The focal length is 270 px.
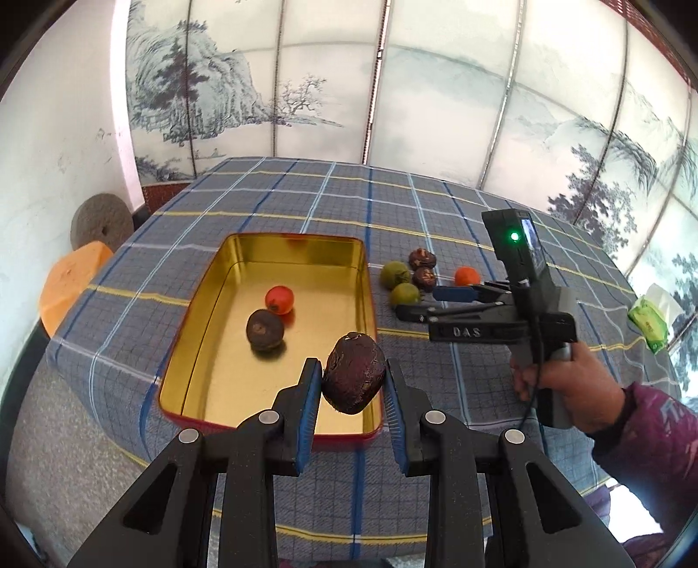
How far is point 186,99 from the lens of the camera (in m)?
0.894

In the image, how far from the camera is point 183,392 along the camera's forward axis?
202mm

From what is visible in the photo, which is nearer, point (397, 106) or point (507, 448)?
point (507, 448)

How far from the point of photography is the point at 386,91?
0.762 metres

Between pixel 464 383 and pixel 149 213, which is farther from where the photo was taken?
pixel 149 213

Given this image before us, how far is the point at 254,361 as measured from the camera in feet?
0.820

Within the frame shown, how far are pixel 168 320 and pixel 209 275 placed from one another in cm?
8.1

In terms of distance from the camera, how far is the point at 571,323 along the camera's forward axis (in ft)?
0.485

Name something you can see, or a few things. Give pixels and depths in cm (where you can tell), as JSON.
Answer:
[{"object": "orange stool", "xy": [70, 284]}, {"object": "dark brown fruit", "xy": [265, 329], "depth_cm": 24.8}, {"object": "small red fruit", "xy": [279, 299], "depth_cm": 27.5}, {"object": "green packet", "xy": [649, 323]}, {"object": "gold-lined red tin", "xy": [363, 280]}, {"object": "stone disc", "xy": [101, 224]}]

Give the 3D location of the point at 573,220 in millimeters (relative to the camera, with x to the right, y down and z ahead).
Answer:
(1001, -337, 861)

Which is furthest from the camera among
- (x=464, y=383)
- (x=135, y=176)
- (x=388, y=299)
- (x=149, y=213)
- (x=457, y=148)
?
(x=149, y=213)

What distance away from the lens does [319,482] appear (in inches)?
7.09

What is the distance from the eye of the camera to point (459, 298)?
29.4 centimetres

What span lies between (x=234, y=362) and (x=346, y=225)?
29.1 centimetres

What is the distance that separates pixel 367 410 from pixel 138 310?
30.3 centimetres

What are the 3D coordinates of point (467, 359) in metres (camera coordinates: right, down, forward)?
(0.132, 0.071, 0.277)

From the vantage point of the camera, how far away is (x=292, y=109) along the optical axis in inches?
37.36

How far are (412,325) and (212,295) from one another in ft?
0.764
